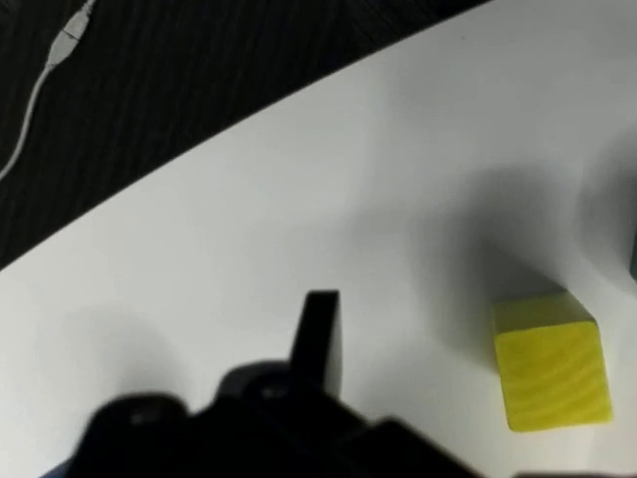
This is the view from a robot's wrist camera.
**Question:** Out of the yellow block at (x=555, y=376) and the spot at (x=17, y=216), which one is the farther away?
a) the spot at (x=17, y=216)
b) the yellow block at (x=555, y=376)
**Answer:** a

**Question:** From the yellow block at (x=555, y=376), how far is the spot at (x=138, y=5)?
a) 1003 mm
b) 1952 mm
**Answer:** a

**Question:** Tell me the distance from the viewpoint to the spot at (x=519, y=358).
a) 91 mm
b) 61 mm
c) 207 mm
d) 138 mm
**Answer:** c

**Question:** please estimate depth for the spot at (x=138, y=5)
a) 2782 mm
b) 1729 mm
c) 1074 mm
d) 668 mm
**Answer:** c

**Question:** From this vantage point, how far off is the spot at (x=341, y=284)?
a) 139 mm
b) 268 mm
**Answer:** b

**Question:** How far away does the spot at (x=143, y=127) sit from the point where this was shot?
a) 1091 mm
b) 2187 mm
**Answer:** a

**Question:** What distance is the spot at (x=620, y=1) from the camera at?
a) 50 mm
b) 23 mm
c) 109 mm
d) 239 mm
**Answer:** d

